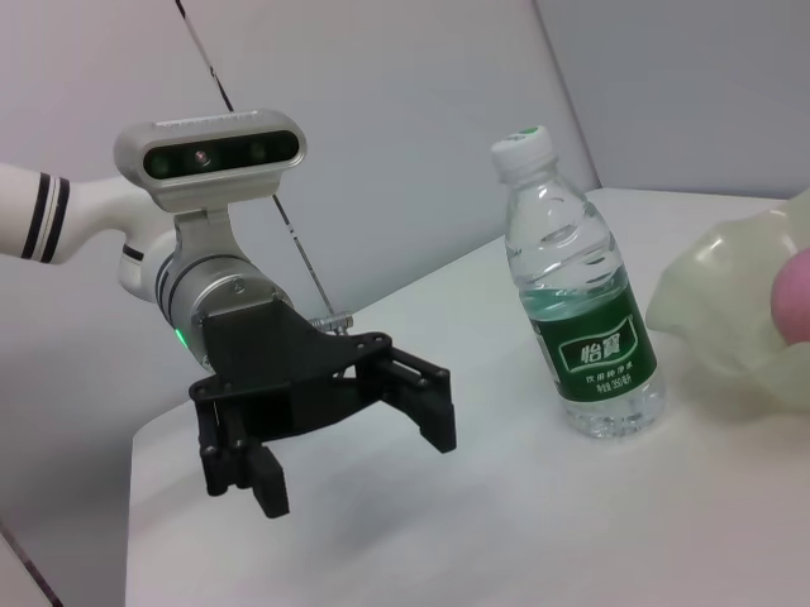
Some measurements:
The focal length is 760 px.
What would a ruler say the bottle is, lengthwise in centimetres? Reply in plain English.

I'd say 17.6 centimeters.

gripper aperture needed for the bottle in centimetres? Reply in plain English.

That'd be about 5.7 centimeters.

